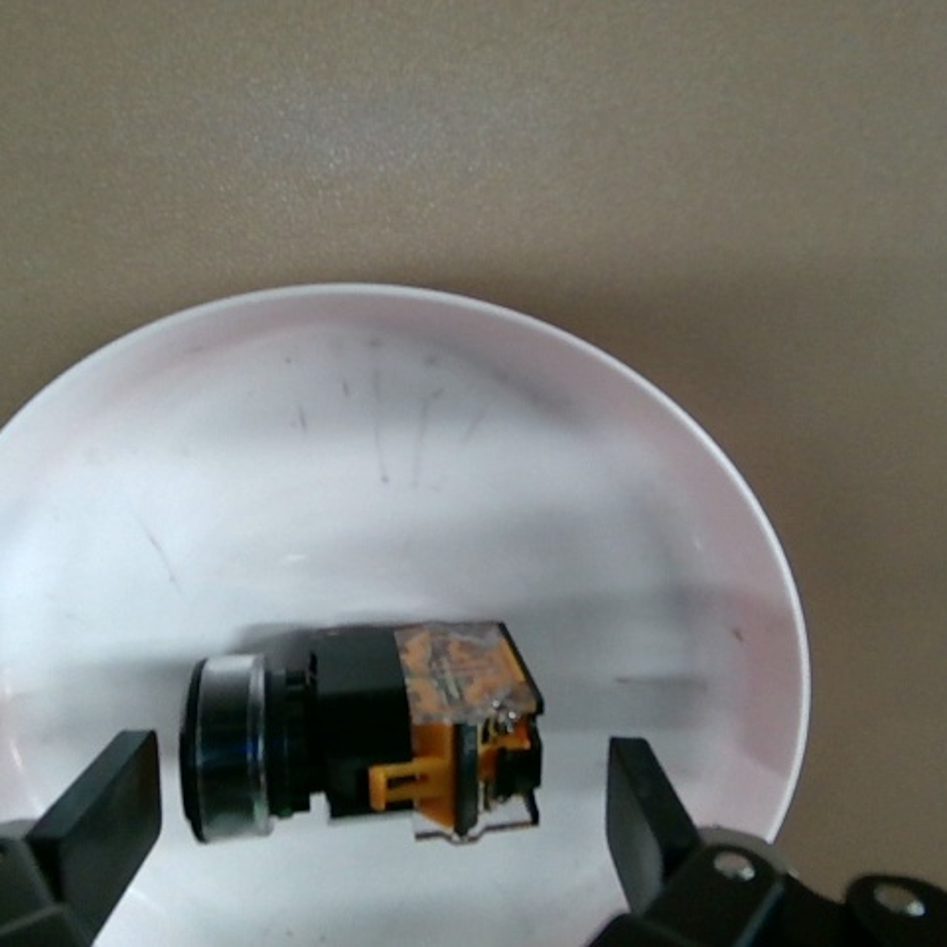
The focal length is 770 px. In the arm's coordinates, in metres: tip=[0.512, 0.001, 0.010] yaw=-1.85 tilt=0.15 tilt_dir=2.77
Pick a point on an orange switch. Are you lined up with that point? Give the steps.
Orange switch: pixel (433, 776)
Where the gripper would land: (390, 755)
Error right in the image ≈ 0.010 m
Error up in the image ≈ 0.010 m (as if seen from straight overhead; perspective puts the point's pixel below the landing spot)
Image right, in the arm's axes = (cos(yaw), sin(yaw)) = (cos(-1.85), sin(-1.85)) = (-0.276, -0.961)
Image up, in the arm's axes = (-sin(yaw), cos(yaw)) = (0.961, -0.276)
Move = error right · image right + error up · image up = 0.010 · (-0.276, -0.961) + 0.010 · (0.961, -0.276) = (0.007, -0.012) m
Target = tip + move = (0.512, 0.001) + (0.007, -0.012) = (0.519, -0.011) m
Length of the move = √(0.007² + (-0.012)²) = 0.014 m
Lined up (within 0.02 m)? 0.014 < 0.02, so yes
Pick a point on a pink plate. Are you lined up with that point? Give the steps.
Pink plate: pixel (360, 454)
Where the gripper would land: (390, 755)
Error right in the image ≈ -0.005 m
Error up in the image ≈ 0.064 m
Image right, in the arm's axes = (cos(yaw), sin(yaw)) = (cos(-1.85), sin(-1.85)) = (-0.276, -0.961)
Image up, in the arm's axes = (-sin(yaw), cos(yaw)) = (0.961, -0.276)
Move = error right · image right + error up · image up = -0.005 · (-0.276, -0.961) + 0.064 · (0.961, -0.276) = (0.063, -0.013) m
Target = tip + move = (0.512, 0.001) + (0.063, -0.013) = (0.575, -0.012) m
Length of the move = √(0.063² + (-0.013)²) = 0.064 m
Lined up (within 0.02 m)? 0.064 ≥ 0.02, so no
